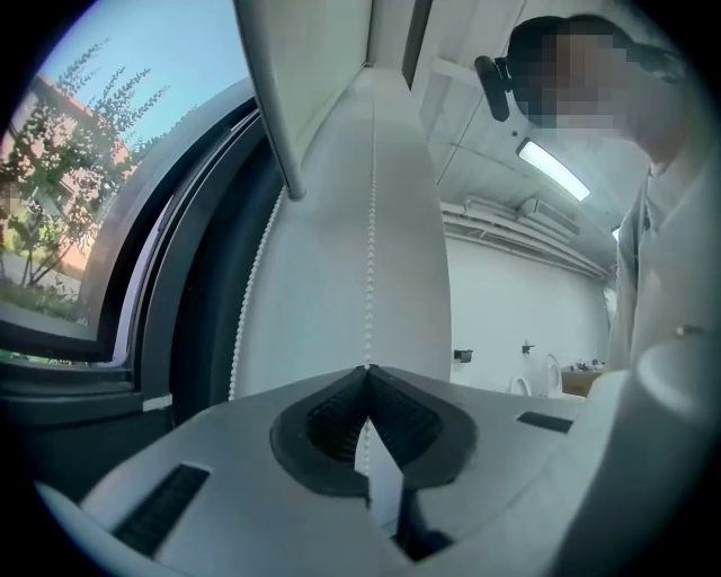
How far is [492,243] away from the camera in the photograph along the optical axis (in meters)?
1.910

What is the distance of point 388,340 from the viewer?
0.161 meters

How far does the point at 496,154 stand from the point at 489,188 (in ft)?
1.454

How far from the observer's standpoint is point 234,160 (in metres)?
0.144

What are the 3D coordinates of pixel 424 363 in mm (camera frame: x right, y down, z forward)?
(62, 76, 155)

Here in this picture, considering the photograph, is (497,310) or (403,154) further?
(497,310)

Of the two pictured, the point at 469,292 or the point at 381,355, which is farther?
the point at 469,292

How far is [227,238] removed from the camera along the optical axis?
0.147m

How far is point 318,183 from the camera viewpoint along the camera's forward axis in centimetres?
21.5

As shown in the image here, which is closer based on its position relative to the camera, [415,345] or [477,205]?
[415,345]

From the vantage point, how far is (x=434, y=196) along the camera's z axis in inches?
8.59

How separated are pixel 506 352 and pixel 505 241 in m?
1.466

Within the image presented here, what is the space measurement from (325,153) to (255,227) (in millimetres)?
179

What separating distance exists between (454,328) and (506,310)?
828 mm

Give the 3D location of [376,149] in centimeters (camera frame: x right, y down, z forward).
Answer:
(2.6, -23.9, 24.6)

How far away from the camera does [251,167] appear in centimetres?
17.1

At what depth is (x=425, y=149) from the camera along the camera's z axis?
25.5 cm
